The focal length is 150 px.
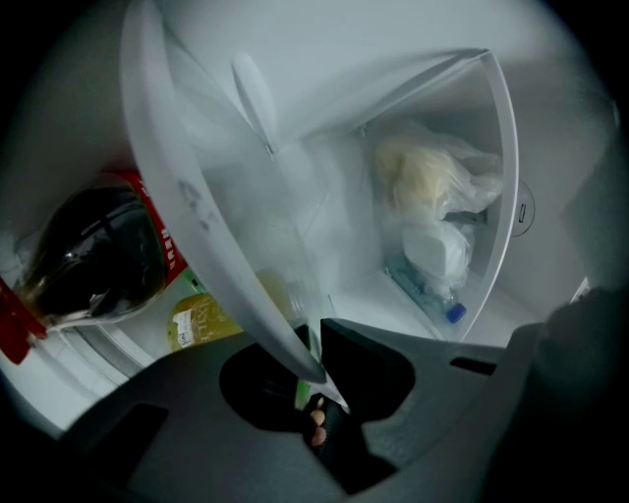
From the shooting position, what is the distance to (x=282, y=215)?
0.32 metres

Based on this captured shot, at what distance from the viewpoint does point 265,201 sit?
11.75 inches

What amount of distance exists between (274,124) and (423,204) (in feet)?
0.79

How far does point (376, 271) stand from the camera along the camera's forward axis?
439mm

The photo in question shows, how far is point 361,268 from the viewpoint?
42.5 cm

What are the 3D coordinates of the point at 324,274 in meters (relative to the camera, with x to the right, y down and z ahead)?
(0.027, 0.069, 0.408)

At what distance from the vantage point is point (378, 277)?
0.42 m

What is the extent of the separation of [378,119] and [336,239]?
10.79 inches

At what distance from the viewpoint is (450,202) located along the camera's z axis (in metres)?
0.18

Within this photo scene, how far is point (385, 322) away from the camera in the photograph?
0.993 ft

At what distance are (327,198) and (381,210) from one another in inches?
5.31

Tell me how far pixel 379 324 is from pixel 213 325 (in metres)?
0.33

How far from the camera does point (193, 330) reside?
0.369 ft

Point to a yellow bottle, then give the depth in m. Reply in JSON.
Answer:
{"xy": [202, 318], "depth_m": 0.119}

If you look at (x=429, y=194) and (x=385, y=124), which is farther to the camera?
(x=385, y=124)

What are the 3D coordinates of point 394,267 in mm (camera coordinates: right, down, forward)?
(215, 48, 373)

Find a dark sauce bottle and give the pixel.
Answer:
(88, 255)

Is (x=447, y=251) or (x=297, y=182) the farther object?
(x=297, y=182)

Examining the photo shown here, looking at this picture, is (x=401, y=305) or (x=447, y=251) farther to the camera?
(x=401, y=305)
